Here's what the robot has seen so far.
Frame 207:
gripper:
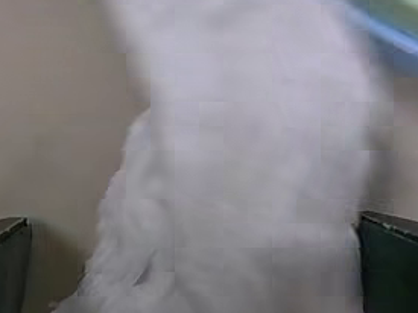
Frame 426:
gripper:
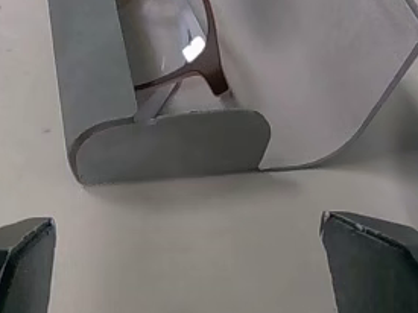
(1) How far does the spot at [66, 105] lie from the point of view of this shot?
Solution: Approximately 168 millimeters
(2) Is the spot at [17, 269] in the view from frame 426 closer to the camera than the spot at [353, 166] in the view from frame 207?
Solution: Yes
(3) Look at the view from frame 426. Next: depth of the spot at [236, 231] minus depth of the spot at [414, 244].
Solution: Approximately 91 millimeters
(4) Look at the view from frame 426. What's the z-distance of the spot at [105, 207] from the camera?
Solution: Approximately 170 millimeters
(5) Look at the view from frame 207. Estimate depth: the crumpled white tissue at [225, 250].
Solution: Approximately 85 millimeters
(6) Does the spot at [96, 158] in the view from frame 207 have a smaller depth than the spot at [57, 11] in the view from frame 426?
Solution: Yes
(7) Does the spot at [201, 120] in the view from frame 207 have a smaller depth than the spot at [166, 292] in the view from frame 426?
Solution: Yes
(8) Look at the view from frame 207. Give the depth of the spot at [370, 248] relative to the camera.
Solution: Approximately 93 millimeters
